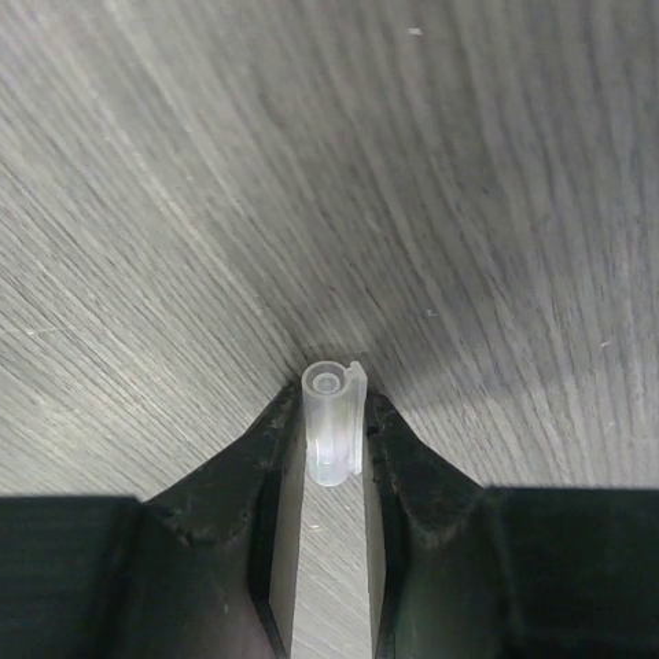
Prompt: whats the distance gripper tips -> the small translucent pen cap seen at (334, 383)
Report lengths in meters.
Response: 0.014

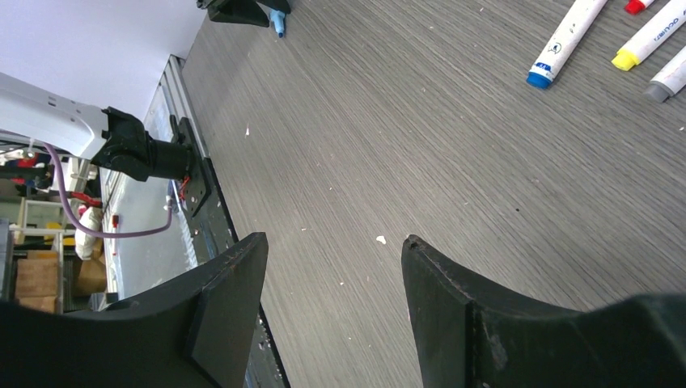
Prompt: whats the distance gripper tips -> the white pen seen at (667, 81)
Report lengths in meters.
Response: 0.188

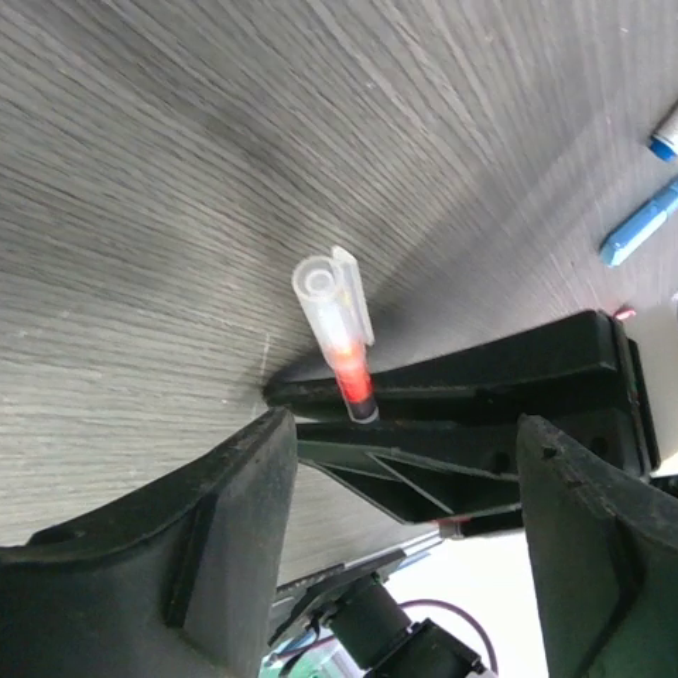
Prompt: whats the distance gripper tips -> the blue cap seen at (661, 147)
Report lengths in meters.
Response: 0.237

